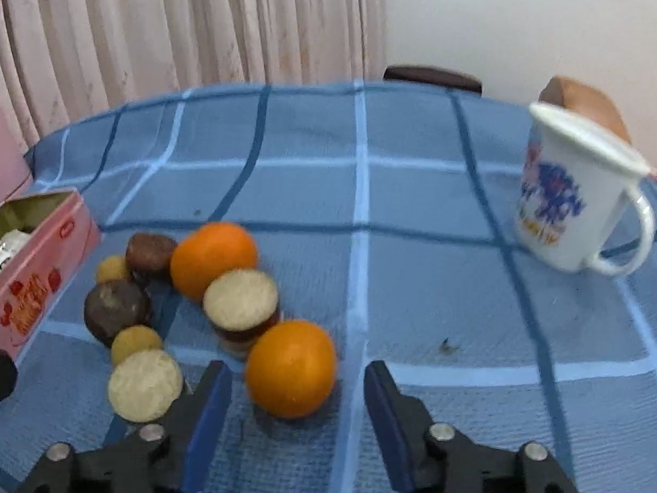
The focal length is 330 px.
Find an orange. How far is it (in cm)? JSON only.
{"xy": [291, 368], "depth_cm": 11.7}
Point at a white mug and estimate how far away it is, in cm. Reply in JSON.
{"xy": [573, 214], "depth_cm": 14.6}
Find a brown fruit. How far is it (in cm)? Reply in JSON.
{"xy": [116, 304], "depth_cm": 15.4}
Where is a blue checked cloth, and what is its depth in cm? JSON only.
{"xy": [378, 197], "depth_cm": 23.6}
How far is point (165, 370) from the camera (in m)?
0.119
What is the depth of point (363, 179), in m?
0.255
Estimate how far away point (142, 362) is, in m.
0.121
